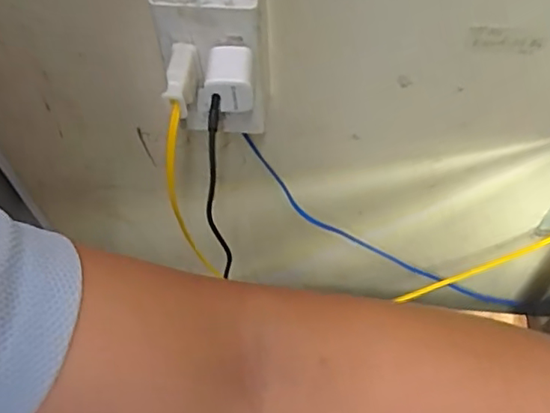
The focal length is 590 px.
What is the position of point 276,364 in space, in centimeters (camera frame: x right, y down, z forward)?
(0.1, 6.6, 24.2)

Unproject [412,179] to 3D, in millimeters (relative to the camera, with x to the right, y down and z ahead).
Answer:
(133, -25, 570)

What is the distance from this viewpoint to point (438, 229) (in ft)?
2.111

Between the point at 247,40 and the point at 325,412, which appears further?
the point at 247,40

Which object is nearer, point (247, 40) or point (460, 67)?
point (247, 40)

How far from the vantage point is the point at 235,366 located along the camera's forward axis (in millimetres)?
238

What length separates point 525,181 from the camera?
21.89 inches

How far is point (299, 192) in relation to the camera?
1.976 feet

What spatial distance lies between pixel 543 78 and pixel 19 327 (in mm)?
402

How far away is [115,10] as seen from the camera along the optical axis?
1.471ft

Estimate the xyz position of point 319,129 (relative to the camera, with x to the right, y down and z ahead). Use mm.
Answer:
(40, -67, 524)

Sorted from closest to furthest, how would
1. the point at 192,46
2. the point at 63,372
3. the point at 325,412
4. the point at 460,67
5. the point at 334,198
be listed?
the point at 63,372
the point at 325,412
the point at 192,46
the point at 460,67
the point at 334,198

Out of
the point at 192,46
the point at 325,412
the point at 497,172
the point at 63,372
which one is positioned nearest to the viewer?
the point at 63,372

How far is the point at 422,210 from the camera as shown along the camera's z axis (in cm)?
61.5

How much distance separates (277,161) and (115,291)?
13.42 inches

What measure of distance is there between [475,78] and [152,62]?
25.8cm

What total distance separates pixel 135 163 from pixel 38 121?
0.095 metres

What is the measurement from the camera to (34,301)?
0.207 meters

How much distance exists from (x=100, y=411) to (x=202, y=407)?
4.0 centimetres

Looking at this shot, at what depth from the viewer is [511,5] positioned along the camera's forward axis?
40.0 cm

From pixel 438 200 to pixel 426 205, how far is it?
0.015m

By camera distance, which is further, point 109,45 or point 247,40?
point 109,45

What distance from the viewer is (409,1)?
1.364 ft
